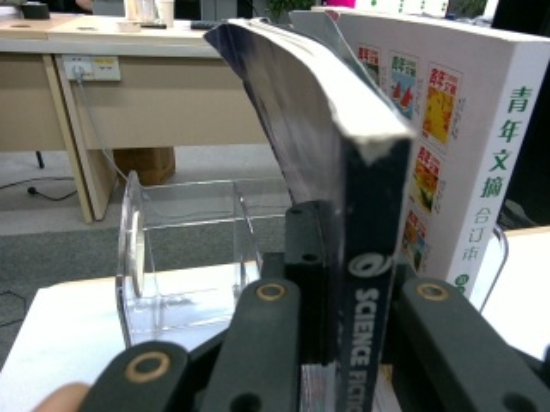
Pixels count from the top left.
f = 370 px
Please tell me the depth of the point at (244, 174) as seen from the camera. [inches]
around 81.2 in

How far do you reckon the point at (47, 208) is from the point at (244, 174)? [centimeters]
around 93.2 cm

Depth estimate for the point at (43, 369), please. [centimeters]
around 30.7 cm

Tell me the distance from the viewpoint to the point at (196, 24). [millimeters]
around 1571 mm

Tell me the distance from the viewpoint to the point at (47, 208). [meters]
around 1.691 m

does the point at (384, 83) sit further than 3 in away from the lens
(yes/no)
yes

